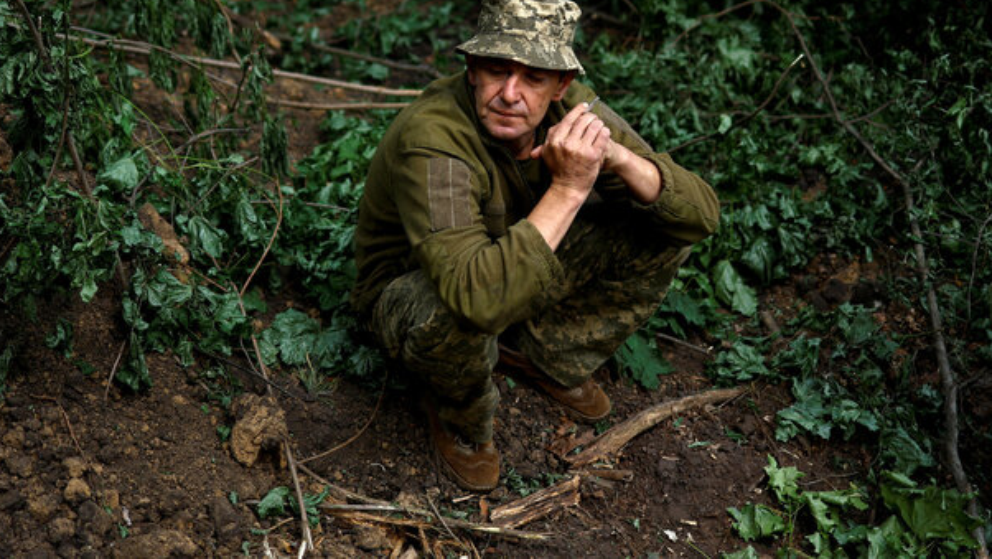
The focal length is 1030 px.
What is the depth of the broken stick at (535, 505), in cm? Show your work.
Endpoints: (489, 521), (582, 481)
Actual size ≈ 33.3 cm
Size in pixels = √((582 - 489)² + (521 - 481)²) = 101 px
Depth = focal length · actual size / size in pixels = 1030 · 33.3 / 101 = 339.6 cm
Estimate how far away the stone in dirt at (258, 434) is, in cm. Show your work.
Endpoints: (251, 394), (251, 466)
Actual size ≈ 23.0 cm
Size in pixels = 466 - 394 = 72 px
Depth = focal length · actual size / size in pixels = 1030 · 23.0 / 72 = 329.0 cm
